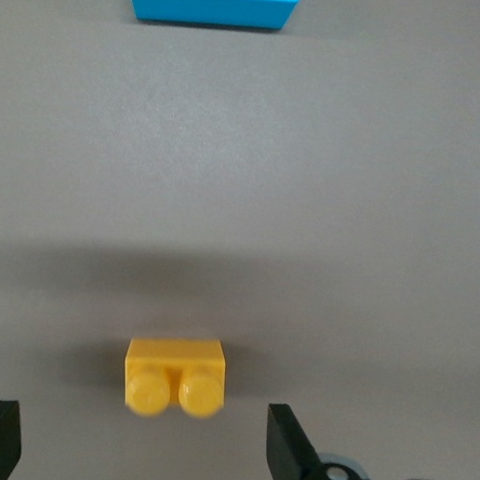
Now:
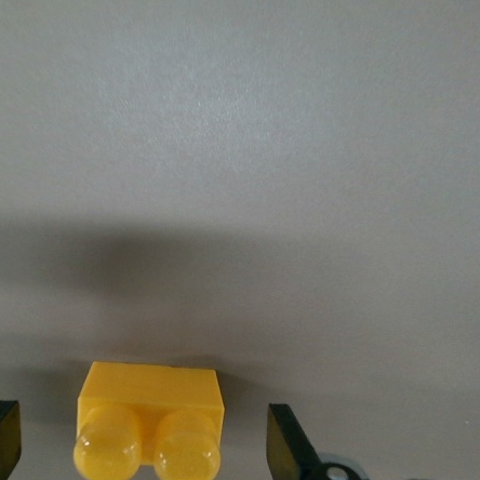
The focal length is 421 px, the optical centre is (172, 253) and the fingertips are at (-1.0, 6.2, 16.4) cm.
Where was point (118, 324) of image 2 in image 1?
[150, 314]
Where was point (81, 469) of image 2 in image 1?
[130, 403]
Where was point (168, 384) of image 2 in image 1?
[186, 351]
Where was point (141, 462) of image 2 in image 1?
[170, 402]
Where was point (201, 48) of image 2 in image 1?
[196, 115]
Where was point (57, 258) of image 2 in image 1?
[104, 270]
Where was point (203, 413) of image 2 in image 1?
[211, 367]
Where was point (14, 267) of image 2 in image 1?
[73, 277]
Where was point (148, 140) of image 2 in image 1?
[162, 179]
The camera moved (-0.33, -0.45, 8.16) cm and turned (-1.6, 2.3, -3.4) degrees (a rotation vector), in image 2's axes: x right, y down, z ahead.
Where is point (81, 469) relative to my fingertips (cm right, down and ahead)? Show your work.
Same point in image 1: (130, 403)
Lens distortion: small
Without the rotation = (130, 403) rotated by (1.6, -2.3, 3.4) degrees = (105, 387)
Parallax in y = 387 - 469 = -82 px
Pixels from centre = 387 - 253 = 134 px
Depth = (focal length * move down - pixels from centre * move ahead) / parallax = (421 * (-0.45) - 134 * 8.16) / (-82) = (-189.45 - 1093.44) / (-82) = -1282.89 / (-82) = 15.6 cm
Right of the camera = (x - centre x) * depth / focal length = (81 - 172) * 15.6 / 421 = -3.4 cm
Down from the camera = (y - centre y) * depth / focal length = (469 - 253) * 15.6 / 421 = 8.0 cm
Offset = (right, down, depth) - fingertips = (-3.4, 8.0, 15.6) - (-1.0, 6.2, 16.4) = (-2.4, 1.8, -0.8) cm
Between the fingers? maybe
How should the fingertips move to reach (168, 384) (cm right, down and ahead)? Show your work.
Same point in image 1: (186, 351)
Lens distortion: small
Without the rotation = (186, 351) rotated by (1.6, -2.3, 3.4) degrees = (164, 339)
Parallax in y = 339 - 384 = -45 px
Pixels from centre = 339 - 253 = 86 px
Depth = (focal length * move down - pixels from centre * move ahead) / parallax = (421 * (-0.45) - 86 * 8.16) / (-45) = (-189.45 - 701.76) / (-45) = -891.21 / (-45) = 19.8 cm
Right of the camera = (x - centre x) * depth / focal length = (168 - 172) * 19.8 / 421 = -0.2 cm
Down from the camera = (y - centre y) * depth / focal length = (384 - 253) * 19.8 / 421 = 6.2 cm
Offset = (right, down, depth) - fingertips = (-0.2, 6.2, 19.8) - (-1.0, 6.2, 16.4) = (0.8, 0.0, 3.4) cm
Between the fingers? no
